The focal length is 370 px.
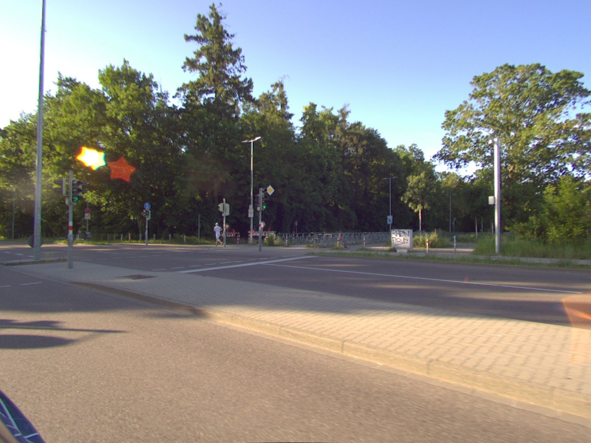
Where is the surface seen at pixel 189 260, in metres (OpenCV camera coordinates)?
(-4.91, 1.76, 17.02)

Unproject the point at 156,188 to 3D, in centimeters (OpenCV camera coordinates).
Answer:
(-1488, -339, 3934)

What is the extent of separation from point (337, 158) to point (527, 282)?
45.5 meters

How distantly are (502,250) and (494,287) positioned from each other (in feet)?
39.6

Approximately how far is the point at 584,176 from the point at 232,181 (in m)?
47.7

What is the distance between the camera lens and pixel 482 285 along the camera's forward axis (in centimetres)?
878

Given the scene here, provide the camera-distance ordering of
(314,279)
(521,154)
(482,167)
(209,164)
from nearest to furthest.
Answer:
(314,279)
(209,164)
(521,154)
(482,167)

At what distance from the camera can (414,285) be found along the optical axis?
9.07 metres

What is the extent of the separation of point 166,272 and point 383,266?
24.9ft

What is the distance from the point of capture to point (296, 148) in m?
51.4

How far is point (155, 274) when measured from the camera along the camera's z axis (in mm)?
10783

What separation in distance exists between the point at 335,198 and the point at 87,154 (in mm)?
35612

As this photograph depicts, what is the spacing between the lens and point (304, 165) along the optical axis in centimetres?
4732

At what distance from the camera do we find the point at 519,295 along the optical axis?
7596 millimetres

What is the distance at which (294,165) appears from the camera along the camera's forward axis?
50913mm

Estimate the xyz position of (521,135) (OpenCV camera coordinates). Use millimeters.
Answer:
(30045, -11153, 49183)

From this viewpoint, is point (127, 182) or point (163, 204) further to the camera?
point (163, 204)

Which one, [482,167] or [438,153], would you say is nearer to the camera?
[482,167]

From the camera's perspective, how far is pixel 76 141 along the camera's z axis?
117 ft

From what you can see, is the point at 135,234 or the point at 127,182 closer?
the point at 127,182

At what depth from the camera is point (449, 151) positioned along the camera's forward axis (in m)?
55.2

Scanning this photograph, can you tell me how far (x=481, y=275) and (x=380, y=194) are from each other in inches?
2568

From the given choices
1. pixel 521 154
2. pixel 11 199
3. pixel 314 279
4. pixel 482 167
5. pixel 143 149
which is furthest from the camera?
pixel 11 199
